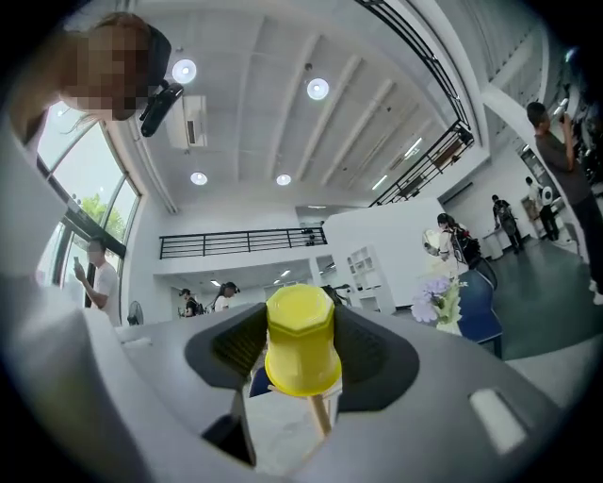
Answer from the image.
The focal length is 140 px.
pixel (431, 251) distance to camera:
2.31m
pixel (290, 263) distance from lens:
5.14m
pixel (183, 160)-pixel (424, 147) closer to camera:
pixel (183, 160)
